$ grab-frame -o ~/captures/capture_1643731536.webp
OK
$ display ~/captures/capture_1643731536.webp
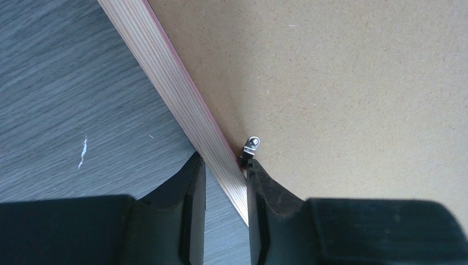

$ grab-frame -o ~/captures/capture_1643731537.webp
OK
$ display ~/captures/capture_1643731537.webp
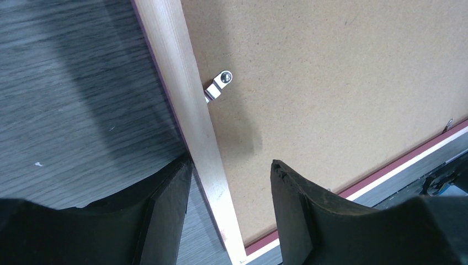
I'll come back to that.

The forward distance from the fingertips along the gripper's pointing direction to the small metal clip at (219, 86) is 19 mm.
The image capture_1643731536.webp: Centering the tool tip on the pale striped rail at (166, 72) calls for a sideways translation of 30 mm left.
